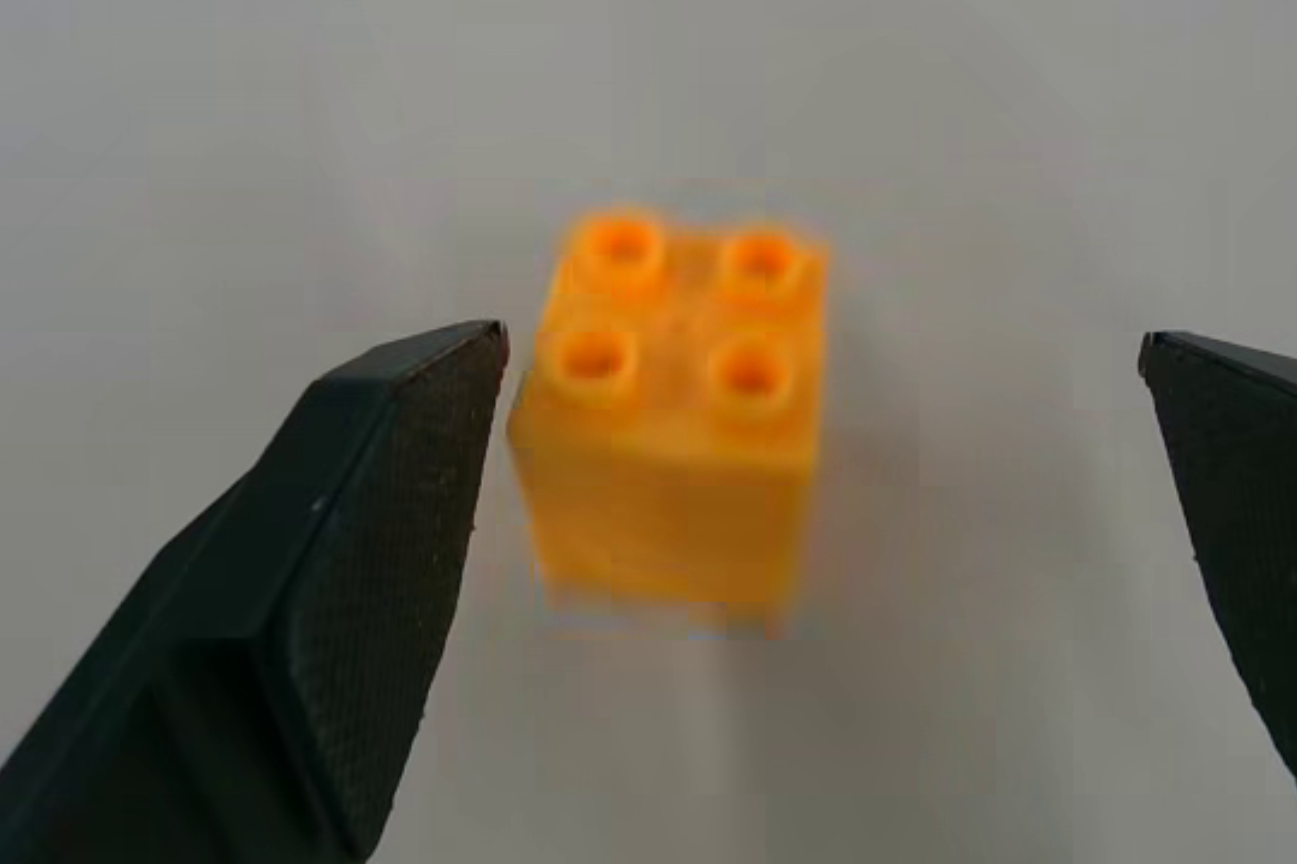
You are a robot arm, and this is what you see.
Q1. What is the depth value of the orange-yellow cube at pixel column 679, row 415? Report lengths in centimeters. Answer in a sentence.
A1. Relative to the camera, the orange-yellow cube at pixel column 679, row 415 sits at a depth of 9.7 cm.

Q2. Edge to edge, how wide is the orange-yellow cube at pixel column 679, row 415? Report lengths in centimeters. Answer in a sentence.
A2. The orange-yellow cube at pixel column 679, row 415 is approximately 3.2 cm in width.

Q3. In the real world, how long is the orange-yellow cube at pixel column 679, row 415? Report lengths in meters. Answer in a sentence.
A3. At its longest, the orange-yellow cube at pixel column 679, row 415 measures roughly 0.045 m.

